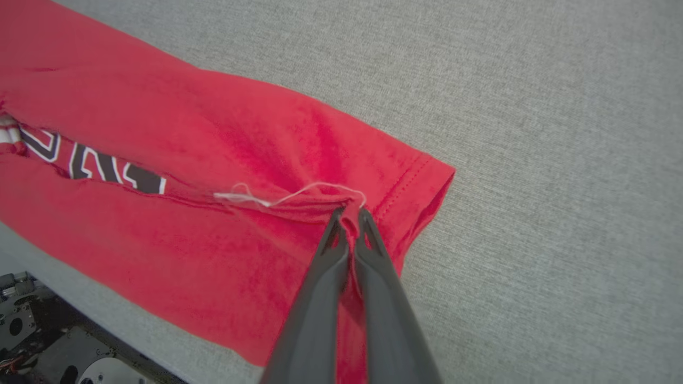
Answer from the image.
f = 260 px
Depth of the point at (342, 112) from the viewer? Round it.
roughly 13 cm
Please report the distance between the lens and the garment at (213, 133). Round it.
roughly 14 cm
What's the z-distance of the point at (572, 144) from the camera? Round it.
roughly 13 cm
